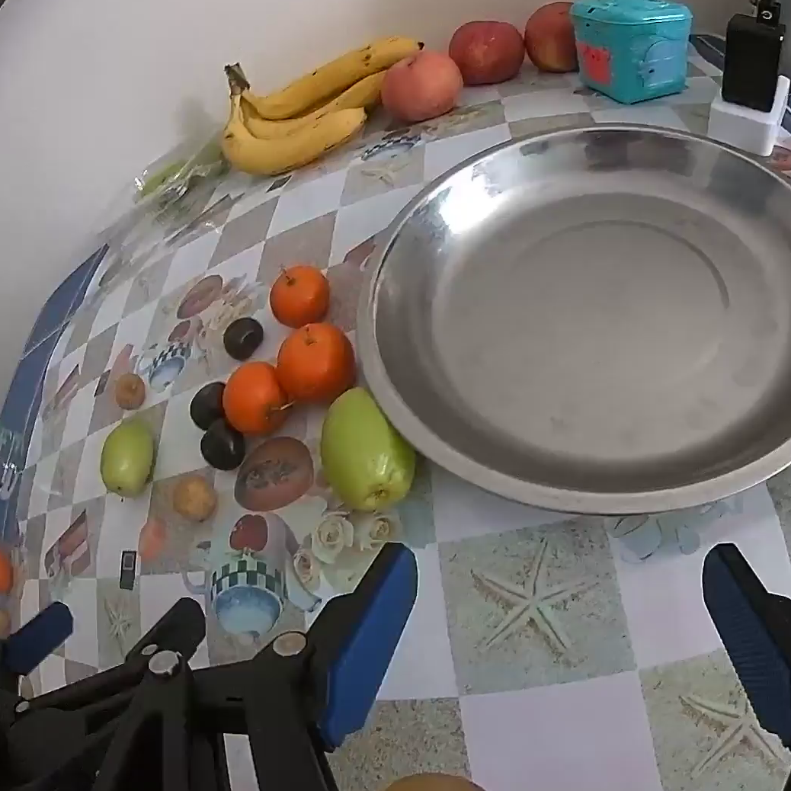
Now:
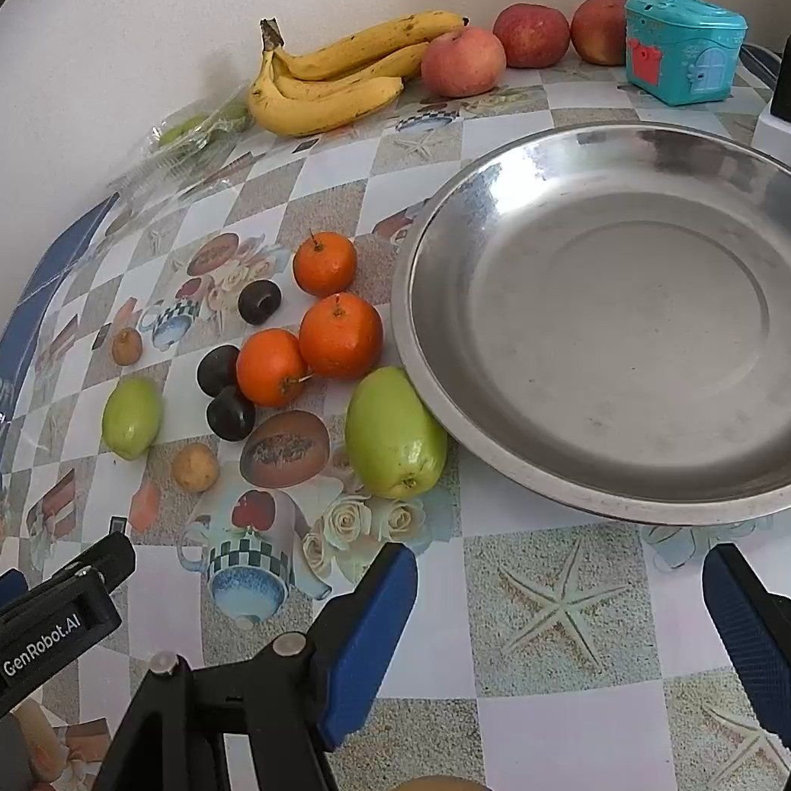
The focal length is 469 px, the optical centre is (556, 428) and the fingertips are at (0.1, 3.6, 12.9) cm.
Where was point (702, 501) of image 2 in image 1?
[666, 488]
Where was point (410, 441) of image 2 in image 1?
[377, 455]
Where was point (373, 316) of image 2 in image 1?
[344, 342]
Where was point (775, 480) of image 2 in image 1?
[739, 460]
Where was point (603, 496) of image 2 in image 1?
[567, 493]
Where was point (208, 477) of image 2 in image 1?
[206, 505]
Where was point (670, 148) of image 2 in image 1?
[615, 148]
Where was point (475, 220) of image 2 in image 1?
[435, 240]
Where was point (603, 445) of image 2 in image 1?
[567, 443]
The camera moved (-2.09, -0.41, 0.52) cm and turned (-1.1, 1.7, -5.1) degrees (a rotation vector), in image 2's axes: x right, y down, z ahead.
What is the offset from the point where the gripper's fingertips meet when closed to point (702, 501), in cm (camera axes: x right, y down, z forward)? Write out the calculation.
Same point in image 1: (666, 488)
Lens distortion: too large to triangulate
Depth by eye ≈ 14.3 cm
Right of the camera ≈ 4.7 cm
Down from the camera ≈ 2.3 cm
From the fingertips = (right, down, depth) − fingertips = (4.7, 2.3, 14.3) − (0.1, 3.6, 12.9) = (4.6, -1.3, 1.4) cm
Would the fingertips close on that exact spot? no
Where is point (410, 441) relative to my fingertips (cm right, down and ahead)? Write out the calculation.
Same point in image 1: (377, 455)
Lens distortion: too large to triangulate
Depth by eye ≈ 15.7 cm
Right of the camera ≈ -5.1 cm
Down from the camera ≈ 0.5 cm
From the fingertips = (right, down, depth) − fingertips = (-5.1, 0.5, 15.7) − (0.1, 3.6, 12.9) = (-5.2, -3.1, 2.8) cm
Would the fingertips close on that exact spot? no
